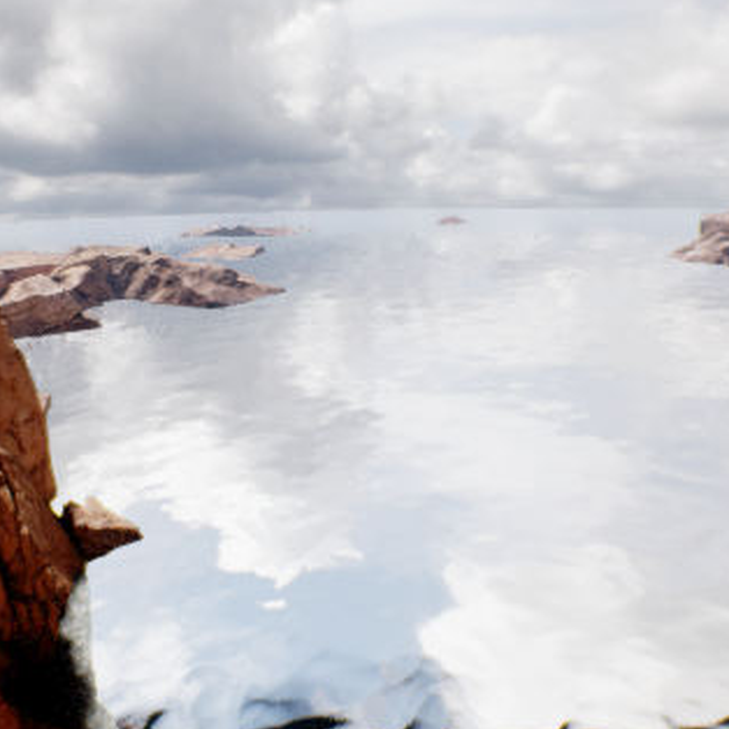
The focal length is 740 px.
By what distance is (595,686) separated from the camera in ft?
141

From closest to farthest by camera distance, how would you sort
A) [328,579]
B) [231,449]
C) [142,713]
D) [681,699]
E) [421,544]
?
[142,713] < [681,699] < [328,579] < [421,544] < [231,449]

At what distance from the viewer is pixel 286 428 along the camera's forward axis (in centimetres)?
7991

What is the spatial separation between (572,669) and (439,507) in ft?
66.1

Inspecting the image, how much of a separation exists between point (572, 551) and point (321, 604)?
19230mm

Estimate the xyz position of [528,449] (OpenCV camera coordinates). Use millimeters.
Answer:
(14952, 7926, 76304)

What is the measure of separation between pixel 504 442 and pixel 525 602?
94.9ft

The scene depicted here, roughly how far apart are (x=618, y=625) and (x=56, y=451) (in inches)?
2015

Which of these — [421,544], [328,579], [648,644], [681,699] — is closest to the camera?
[681,699]

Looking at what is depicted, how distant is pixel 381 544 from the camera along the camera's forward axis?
56.4 metres

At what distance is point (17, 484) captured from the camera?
156 feet

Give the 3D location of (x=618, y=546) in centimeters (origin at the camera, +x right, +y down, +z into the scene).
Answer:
(1732, 1272, 5797)

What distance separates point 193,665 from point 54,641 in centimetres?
797

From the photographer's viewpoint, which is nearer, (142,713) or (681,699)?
(142,713)

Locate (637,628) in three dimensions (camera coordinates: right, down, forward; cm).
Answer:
(1532, 1523, 4835)

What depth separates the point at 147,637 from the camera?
43.8 m

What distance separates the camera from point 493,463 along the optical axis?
7251 cm

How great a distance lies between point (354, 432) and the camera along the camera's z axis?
3117 inches

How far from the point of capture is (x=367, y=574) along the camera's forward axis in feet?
171

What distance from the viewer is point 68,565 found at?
1943 inches

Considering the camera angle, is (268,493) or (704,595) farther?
(268,493)

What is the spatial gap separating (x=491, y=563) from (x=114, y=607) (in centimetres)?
2561

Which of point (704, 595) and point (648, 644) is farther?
point (704, 595)
